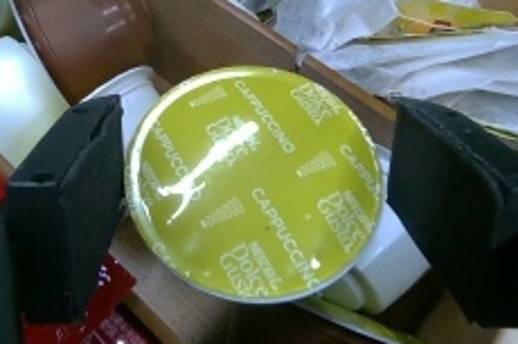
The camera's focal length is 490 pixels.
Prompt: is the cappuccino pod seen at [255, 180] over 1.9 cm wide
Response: Yes.

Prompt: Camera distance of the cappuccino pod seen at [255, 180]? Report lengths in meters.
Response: Around 0.089 m.

